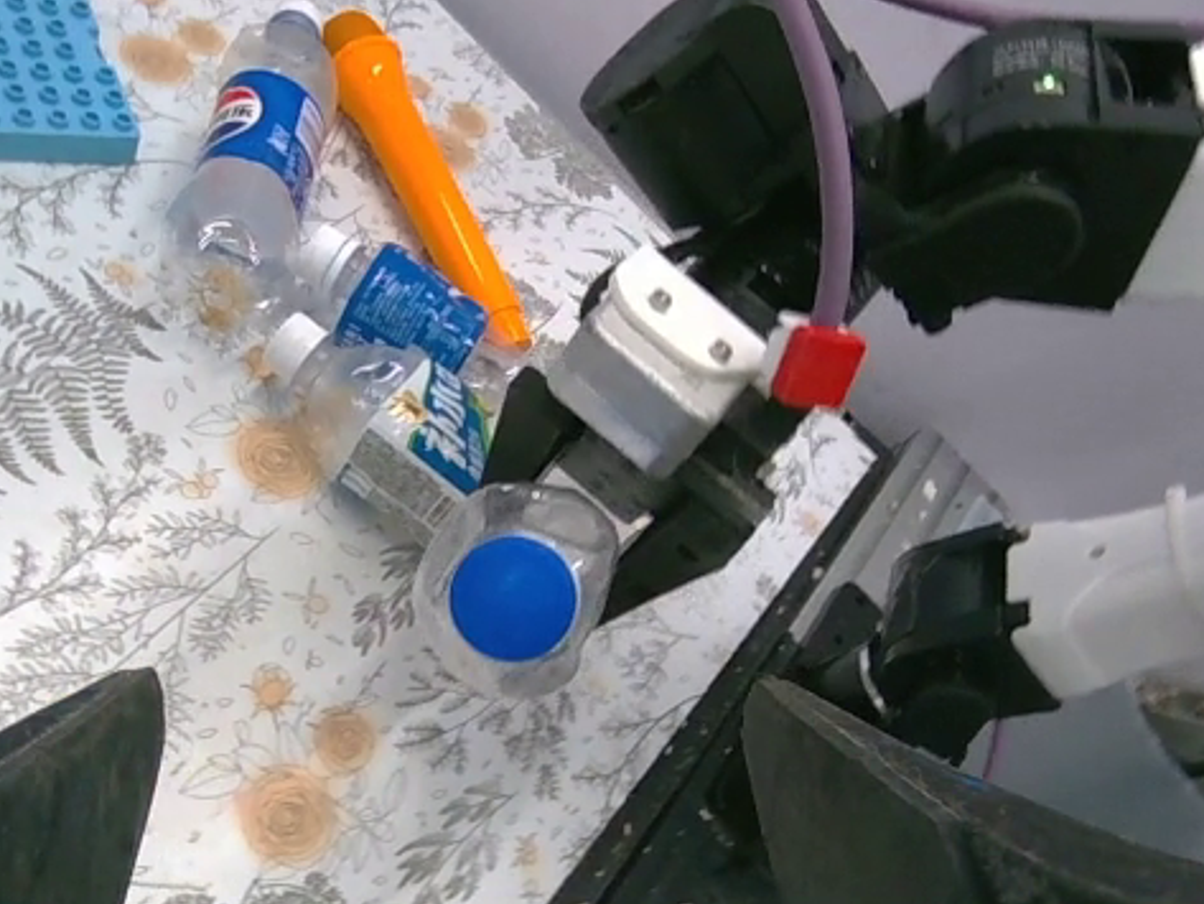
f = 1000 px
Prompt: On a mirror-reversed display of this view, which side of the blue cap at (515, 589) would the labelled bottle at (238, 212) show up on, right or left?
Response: right

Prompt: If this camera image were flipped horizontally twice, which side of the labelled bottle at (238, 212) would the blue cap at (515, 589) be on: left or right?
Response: right

